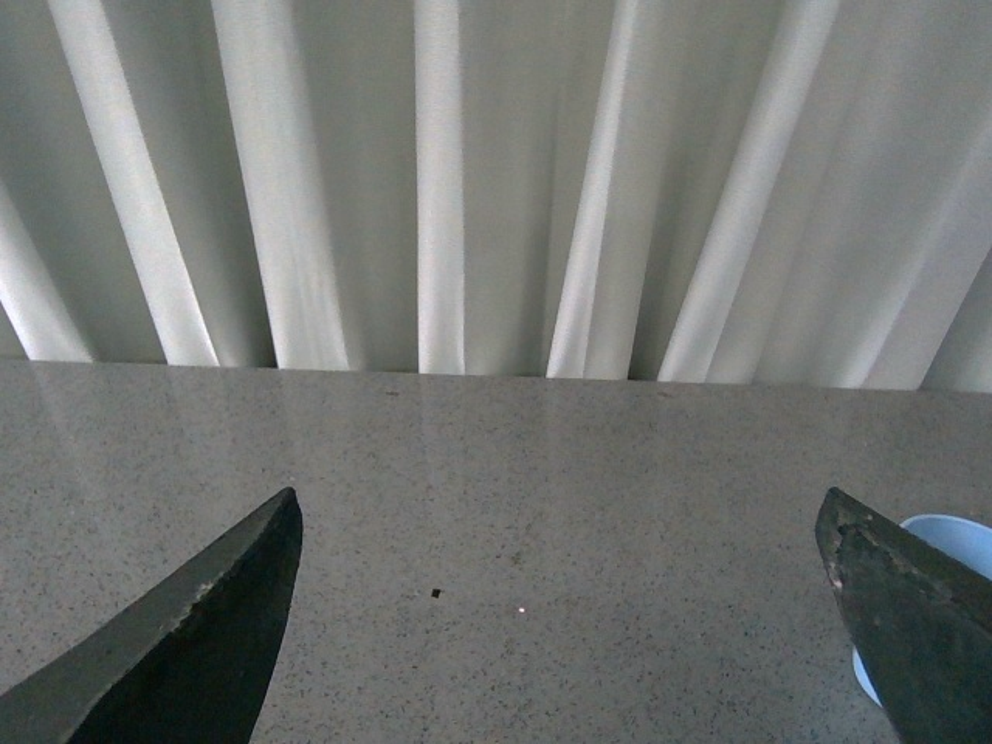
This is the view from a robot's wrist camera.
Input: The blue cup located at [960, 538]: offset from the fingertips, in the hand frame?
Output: Right by 24.8cm, down by 17.5cm and forward by 17.2cm
